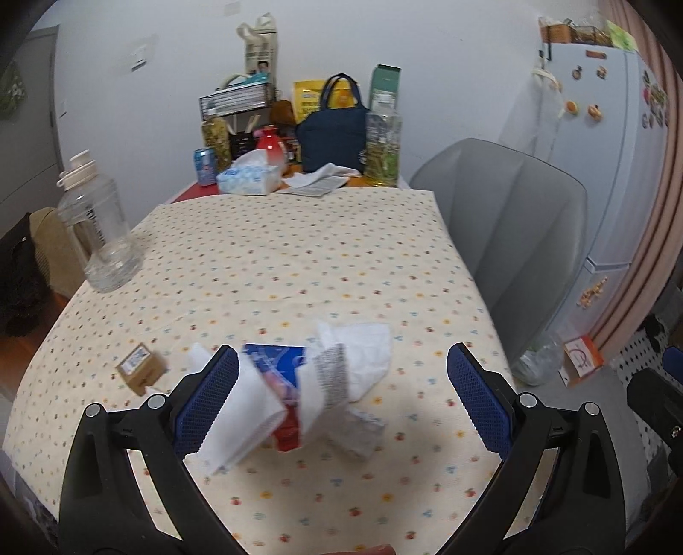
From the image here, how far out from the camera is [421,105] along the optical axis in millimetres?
827

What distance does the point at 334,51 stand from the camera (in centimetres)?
70.1

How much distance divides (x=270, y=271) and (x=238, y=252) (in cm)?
7.9

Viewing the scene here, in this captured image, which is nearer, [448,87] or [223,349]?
[223,349]

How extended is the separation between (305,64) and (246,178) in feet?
1.936

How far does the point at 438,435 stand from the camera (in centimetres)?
17.5

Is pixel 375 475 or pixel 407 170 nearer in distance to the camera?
pixel 375 475

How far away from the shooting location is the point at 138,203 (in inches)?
39.51

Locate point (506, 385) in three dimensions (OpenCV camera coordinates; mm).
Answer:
(59, 40, 74)

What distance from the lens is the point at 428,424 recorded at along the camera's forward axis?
0.606ft

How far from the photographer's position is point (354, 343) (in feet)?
0.750

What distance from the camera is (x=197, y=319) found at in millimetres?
275

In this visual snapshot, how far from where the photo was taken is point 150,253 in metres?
0.388

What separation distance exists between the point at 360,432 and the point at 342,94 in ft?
2.728

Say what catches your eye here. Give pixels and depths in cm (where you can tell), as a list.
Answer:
- navy bag (333, 132): 60.9 cm
- white paper (243, 431): 14.6 cm
- clear bottle (96, 226)
- blue-and-red wrapper (282, 376): 19.8 cm
- crumpled tissue (363, 354): 21.9 cm
- table (299, 265): 35.7 cm

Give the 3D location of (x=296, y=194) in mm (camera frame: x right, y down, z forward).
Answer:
(-99, -173, 554)

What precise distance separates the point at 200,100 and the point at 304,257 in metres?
0.792

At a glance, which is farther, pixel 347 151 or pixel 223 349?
pixel 347 151
